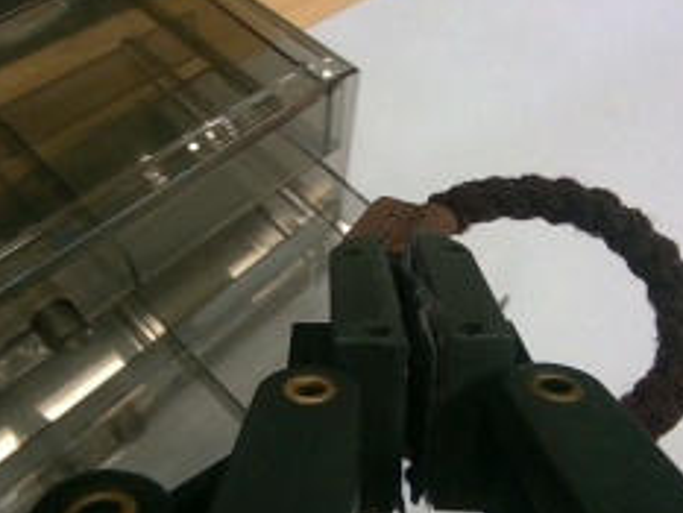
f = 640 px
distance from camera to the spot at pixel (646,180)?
30.6 cm
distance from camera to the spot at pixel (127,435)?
21.8 cm
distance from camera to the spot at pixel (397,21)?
35.7 cm
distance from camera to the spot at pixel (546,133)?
31.8 cm
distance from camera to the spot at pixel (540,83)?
33.7 cm
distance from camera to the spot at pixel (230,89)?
21.7 cm
